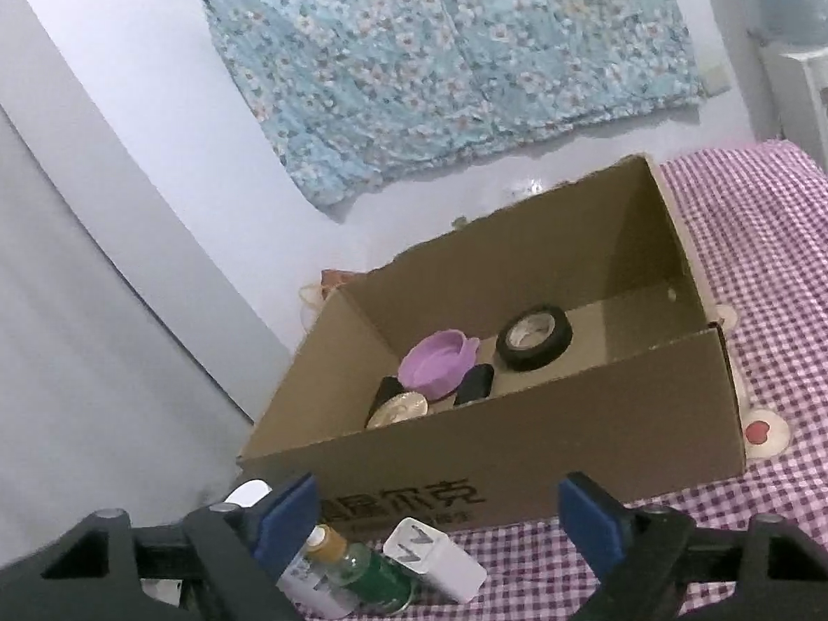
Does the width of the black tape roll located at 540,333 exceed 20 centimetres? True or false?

false

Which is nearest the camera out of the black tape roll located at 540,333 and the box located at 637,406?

the box

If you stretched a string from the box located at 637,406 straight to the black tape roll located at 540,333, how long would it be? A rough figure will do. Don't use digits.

twenty-two centimetres

